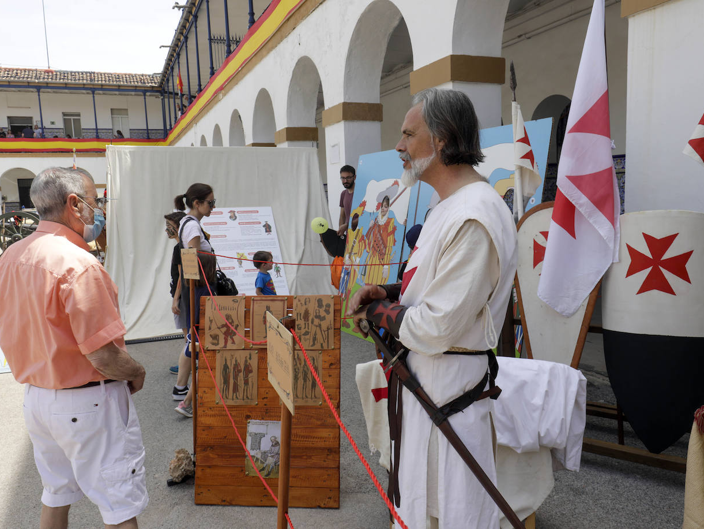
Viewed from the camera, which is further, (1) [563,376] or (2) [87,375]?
(1) [563,376]

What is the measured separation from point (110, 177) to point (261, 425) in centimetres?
468

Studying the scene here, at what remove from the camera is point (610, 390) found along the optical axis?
12.8ft

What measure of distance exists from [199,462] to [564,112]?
26.7ft

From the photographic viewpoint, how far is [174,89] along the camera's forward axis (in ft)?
81.0

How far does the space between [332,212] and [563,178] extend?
543 centimetres

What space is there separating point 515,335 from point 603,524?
1.44m

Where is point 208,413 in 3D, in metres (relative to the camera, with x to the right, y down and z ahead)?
(-0.71, 0.73, 2.60)

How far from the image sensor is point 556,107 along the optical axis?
883 cm

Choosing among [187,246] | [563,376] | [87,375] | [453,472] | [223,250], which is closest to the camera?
[453,472]

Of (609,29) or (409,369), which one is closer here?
(409,369)

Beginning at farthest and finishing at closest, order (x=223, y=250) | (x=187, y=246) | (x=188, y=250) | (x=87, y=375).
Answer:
(x=223, y=250) > (x=187, y=246) > (x=188, y=250) > (x=87, y=375)

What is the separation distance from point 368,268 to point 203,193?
7.26 feet

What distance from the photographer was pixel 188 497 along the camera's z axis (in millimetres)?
2710

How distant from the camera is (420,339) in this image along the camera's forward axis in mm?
1369

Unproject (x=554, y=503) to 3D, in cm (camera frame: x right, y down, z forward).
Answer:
(98, 115, 255)

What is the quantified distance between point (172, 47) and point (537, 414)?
76.7ft

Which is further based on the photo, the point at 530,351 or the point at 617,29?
the point at 617,29

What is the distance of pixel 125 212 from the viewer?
6.30 m

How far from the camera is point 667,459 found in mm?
2612

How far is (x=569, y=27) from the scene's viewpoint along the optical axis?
7.89 m

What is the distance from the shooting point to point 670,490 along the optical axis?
261 centimetres

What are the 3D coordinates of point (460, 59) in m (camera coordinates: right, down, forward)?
(0.95, -1.78, 4.60)
